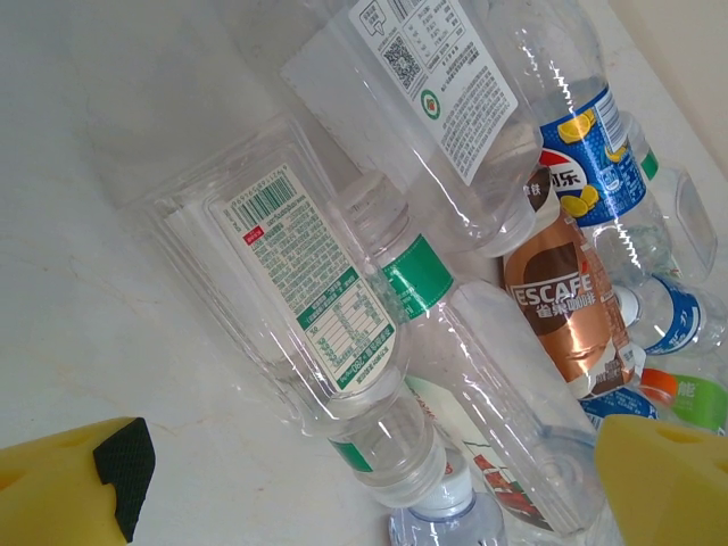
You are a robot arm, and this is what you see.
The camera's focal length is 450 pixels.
Query: If you measured straight from the green-labelled bottle at (419, 278) to the surface at (484, 282) with a ruler, what would you get?
A. 4.1 cm B. 1.0 cm C. 2.0 cm
Result: A
Query: What's the depth to the surface at (397, 180)?
A. 65.2 cm B. 35.2 cm C. 19.0 cm D. 10.3 cm
Result: C
Query: Who's farther from the camera here, the surface at (484, 282) or the surface at (36, 47)?
A. the surface at (484, 282) B. the surface at (36, 47)
Result: A
Query: Where along the depth axis is the green-labelled bottle at (419, 278), counting from the camera?
A. 31.0 cm B. 11.1 cm C. 6.6 cm D. 18.5 cm
Result: D
Query: Is it the case that the surface at (653, 204) lies farther from the camera than the surface at (179, 151)?
A. Yes B. No
Result: A
Query: How far into the scene is the surface at (610, 361), counting from the camera?
A. 14.2 cm B. 45.6 cm C. 25.4 cm
Result: C
Query: quick q: the surface at (370, 286) under 20 cm from the cam?
A. No B. Yes
Result: B
